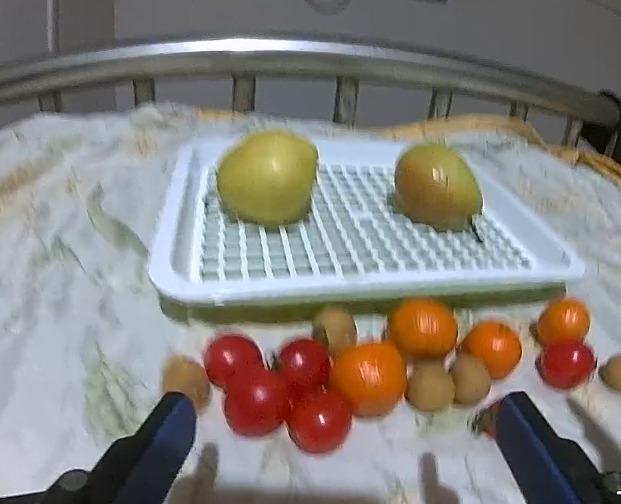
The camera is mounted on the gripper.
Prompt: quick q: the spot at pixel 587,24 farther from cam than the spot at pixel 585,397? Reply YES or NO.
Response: YES

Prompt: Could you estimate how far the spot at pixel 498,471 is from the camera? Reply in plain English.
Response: I'd say 16.2 centimeters.

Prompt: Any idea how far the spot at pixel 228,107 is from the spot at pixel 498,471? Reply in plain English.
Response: It comes to 156.5 centimeters.

